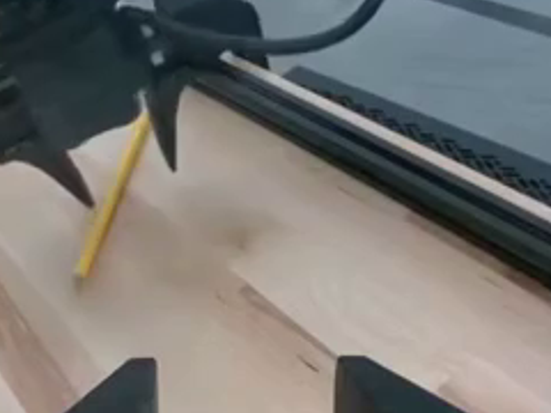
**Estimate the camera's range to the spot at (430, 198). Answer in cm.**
40.9

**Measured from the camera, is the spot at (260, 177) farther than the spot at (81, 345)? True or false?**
True.

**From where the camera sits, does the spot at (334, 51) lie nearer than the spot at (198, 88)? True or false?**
False.

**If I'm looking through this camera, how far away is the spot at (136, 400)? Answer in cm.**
8.6

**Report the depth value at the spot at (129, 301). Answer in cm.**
40.2

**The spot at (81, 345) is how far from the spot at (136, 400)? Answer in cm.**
31.4

